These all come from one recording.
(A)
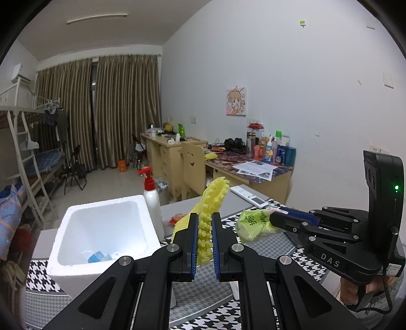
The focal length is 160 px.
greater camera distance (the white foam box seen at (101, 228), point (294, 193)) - point (294, 193)
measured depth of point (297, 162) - 1098 millimetres
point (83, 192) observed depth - 2061 millimetres
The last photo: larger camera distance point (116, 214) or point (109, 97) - point (109, 97)
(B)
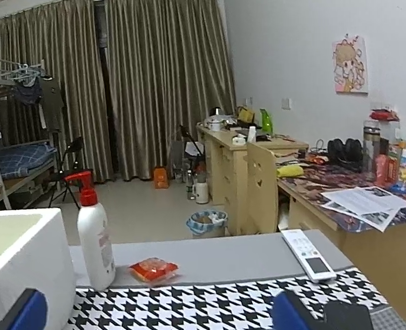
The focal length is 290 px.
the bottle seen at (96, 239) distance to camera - 412 millimetres
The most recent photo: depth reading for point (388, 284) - 760 millimetres
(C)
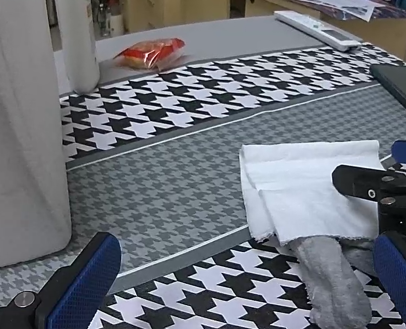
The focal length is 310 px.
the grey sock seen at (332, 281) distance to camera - 129 millimetres
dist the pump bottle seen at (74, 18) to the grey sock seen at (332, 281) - 307 millimetres
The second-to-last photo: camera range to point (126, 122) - 3778 millimetres
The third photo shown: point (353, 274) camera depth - 134 millimetres
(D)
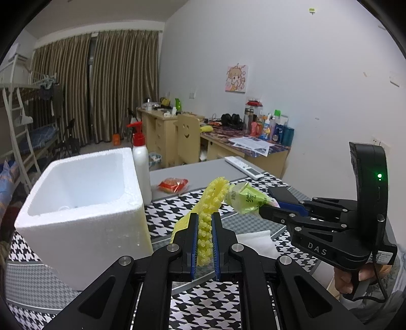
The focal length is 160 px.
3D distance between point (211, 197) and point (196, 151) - 1063 millimetres
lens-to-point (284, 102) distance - 1048 millimetres
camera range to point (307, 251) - 105 millimetres
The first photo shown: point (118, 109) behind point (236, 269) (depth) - 2912 millimetres
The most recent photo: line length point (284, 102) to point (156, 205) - 1224 millimetres
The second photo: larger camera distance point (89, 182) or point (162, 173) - point (162, 173)
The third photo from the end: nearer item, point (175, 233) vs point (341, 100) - point (341, 100)
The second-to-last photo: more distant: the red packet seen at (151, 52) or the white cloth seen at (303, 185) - the red packet
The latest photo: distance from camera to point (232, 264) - 71 millimetres
